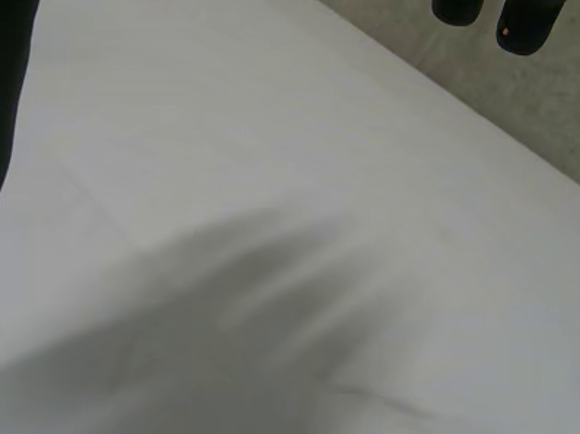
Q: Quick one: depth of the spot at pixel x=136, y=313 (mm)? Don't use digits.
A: two hundred three millimetres
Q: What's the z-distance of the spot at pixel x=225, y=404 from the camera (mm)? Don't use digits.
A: one hundred ninety-two millimetres
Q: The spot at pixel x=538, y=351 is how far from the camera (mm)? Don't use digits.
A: three hundred seven millimetres
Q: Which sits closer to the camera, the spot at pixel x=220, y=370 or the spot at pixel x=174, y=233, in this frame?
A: the spot at pixel x=220, y=370
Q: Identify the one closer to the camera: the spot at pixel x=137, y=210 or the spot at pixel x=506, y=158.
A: the spot at pixel x=137, y=210
